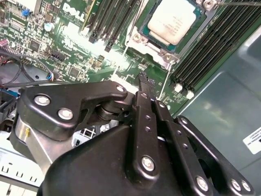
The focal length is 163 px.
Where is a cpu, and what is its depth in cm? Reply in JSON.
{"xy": [174, 19], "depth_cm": 17.8}
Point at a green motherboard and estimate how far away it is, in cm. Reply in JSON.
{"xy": [77, 53], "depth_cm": 21.1}
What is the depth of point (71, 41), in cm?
20.3
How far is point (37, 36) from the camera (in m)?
0.201
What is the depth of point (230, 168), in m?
0.091
